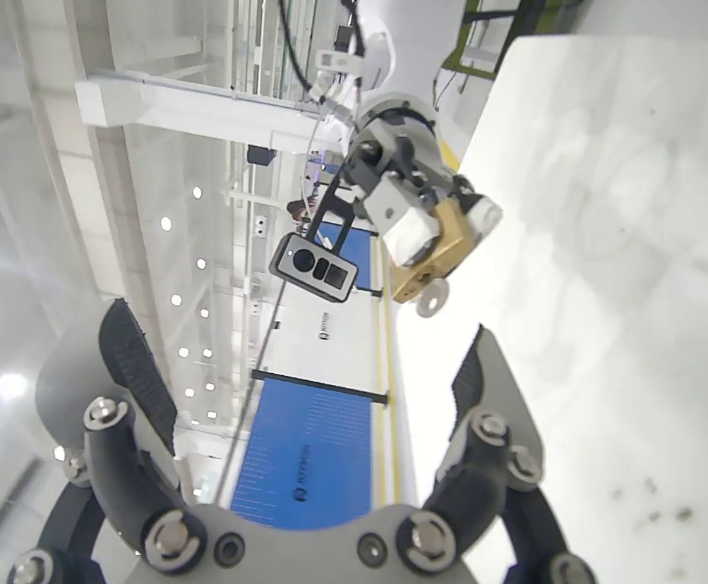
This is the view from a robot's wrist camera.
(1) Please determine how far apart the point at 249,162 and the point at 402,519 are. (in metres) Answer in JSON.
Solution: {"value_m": 5.97}
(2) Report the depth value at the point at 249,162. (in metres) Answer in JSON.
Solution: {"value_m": 5.38}
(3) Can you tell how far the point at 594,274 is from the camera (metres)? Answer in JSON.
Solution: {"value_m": 0.31}
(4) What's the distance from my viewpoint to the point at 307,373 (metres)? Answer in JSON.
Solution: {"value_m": 2.74}
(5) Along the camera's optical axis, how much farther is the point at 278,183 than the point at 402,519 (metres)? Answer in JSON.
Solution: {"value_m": 5.43}
